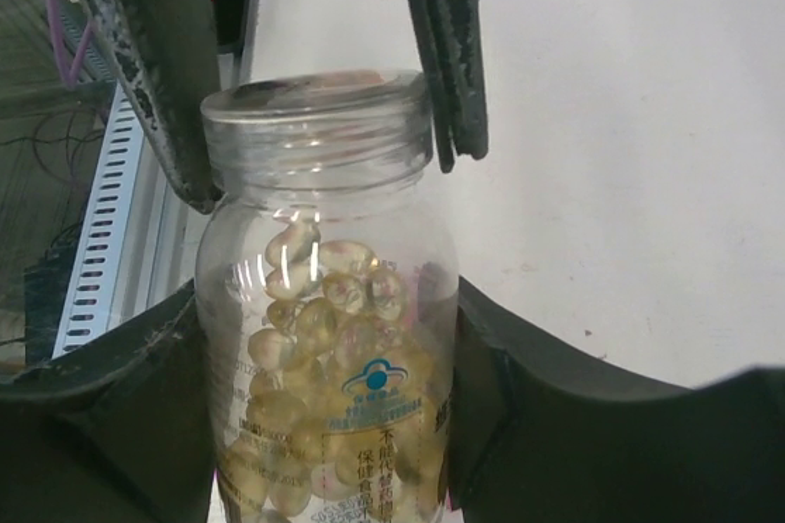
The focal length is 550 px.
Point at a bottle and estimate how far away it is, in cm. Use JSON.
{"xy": [327, 266], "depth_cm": 8.6}
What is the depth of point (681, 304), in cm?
33.0
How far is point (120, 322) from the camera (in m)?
0.38
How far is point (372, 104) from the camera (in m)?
0.08
